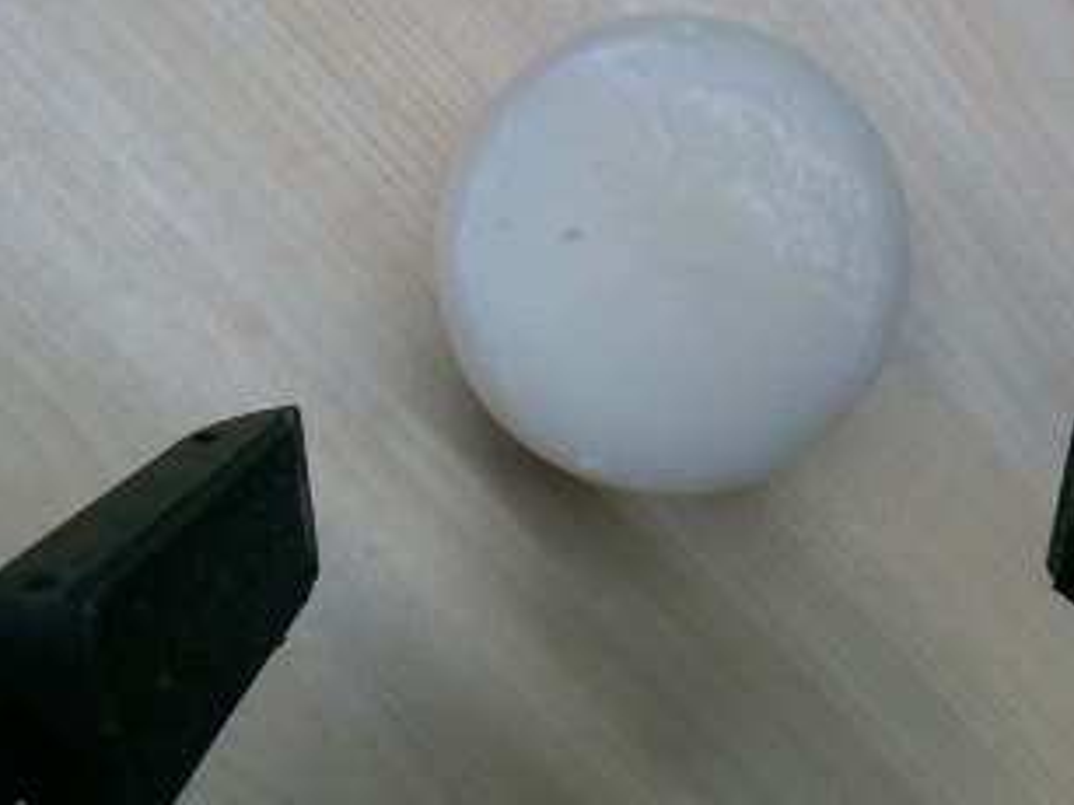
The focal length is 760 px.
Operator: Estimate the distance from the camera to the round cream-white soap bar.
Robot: about 9.8 cm
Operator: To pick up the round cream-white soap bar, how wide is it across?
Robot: about 6.1 cm
